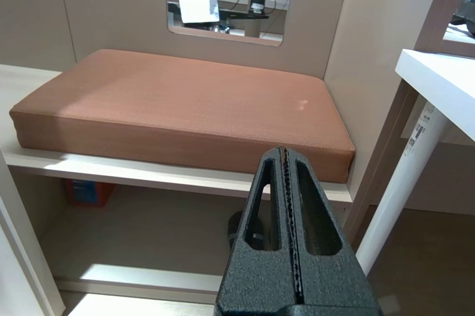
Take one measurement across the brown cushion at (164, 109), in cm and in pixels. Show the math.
True size ≈ 65.2 cm
Opposite edges: (30, 94), (346, 130)
Apparent size = sqrt((346 - 30)^2 + (130 - 94)^2) = 318 px
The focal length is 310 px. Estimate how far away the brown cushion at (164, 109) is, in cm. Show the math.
Depth = focal length * true size / apparent size = 310 * 65.2 / 318 = 63.6 cm
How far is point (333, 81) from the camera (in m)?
0.85
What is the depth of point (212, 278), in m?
0.83
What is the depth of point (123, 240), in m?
0.89
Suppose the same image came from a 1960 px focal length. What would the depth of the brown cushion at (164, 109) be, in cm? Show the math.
Depth = focal length * true size / apparent size = 1960 * 65.2 / 318 = 401.9 cm
